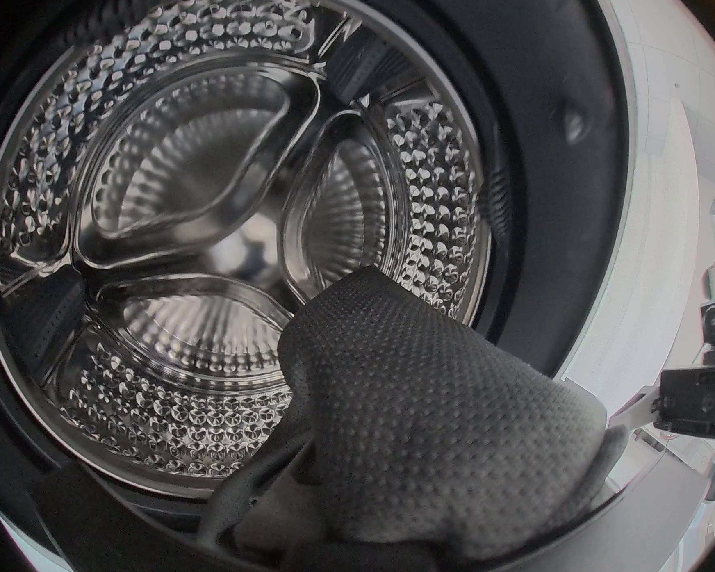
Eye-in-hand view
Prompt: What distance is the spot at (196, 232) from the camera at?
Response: Estimated at 211 millimeters.

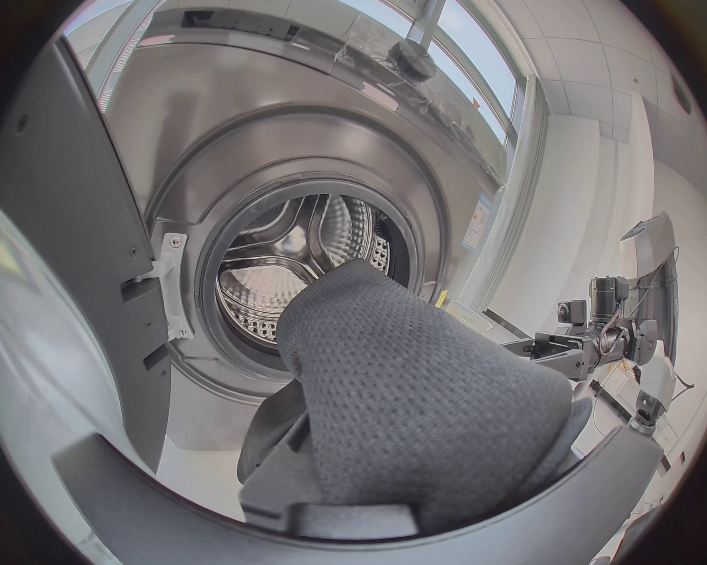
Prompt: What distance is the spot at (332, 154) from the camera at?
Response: Estimated at 176 millimeters.

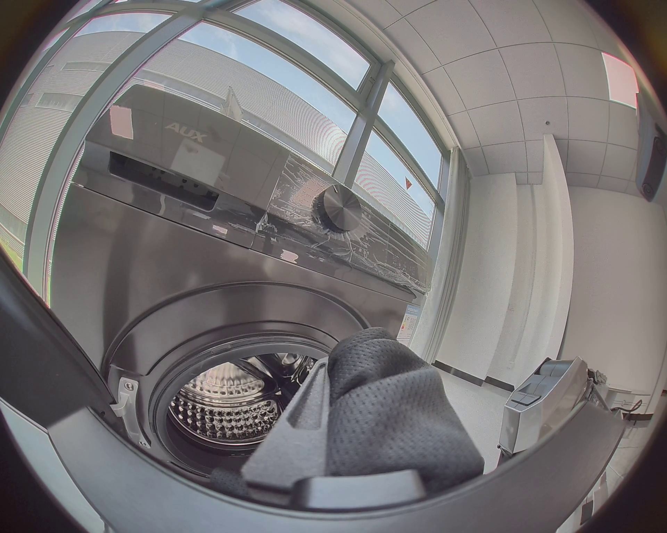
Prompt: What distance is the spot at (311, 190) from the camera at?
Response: Estimated at 196 millimeters.

